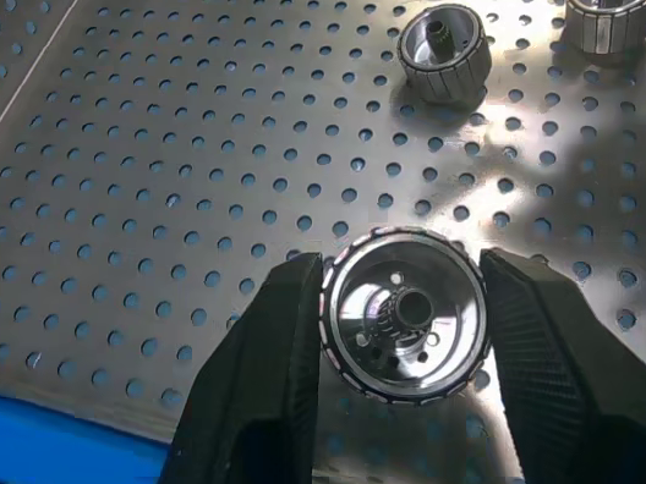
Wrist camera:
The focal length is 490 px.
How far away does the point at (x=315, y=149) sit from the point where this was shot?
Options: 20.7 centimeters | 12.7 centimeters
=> 20.7 centimeters
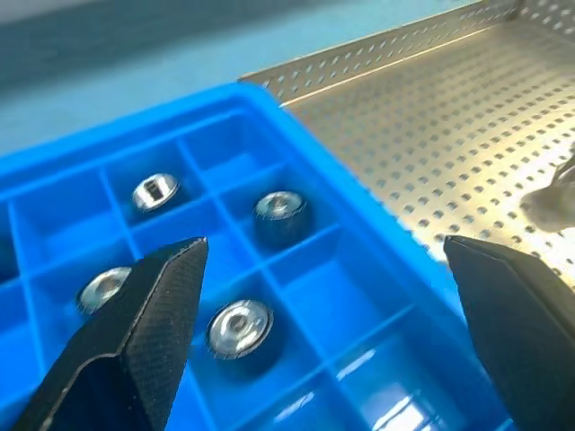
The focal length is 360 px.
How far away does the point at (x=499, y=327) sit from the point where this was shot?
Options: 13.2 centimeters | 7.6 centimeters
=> 7.6 centimeters
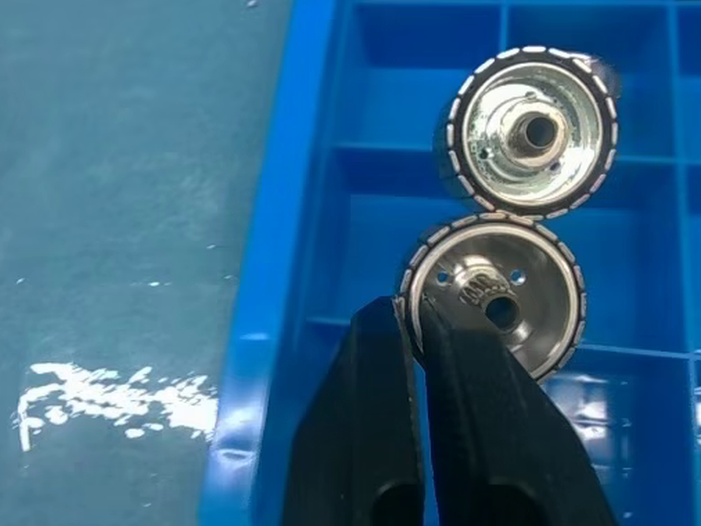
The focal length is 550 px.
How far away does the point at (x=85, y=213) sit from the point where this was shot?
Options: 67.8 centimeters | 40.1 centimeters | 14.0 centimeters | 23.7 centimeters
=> 23.7 centimeters
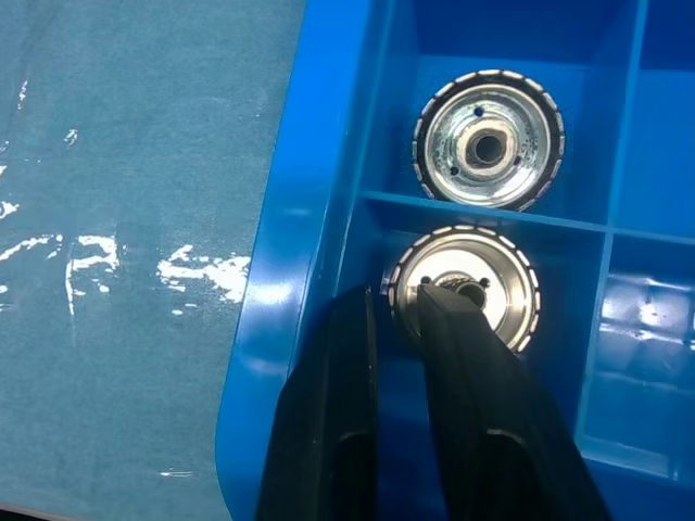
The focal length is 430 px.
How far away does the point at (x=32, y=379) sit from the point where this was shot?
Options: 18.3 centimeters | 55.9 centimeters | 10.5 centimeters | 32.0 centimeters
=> 18.3 centimeters
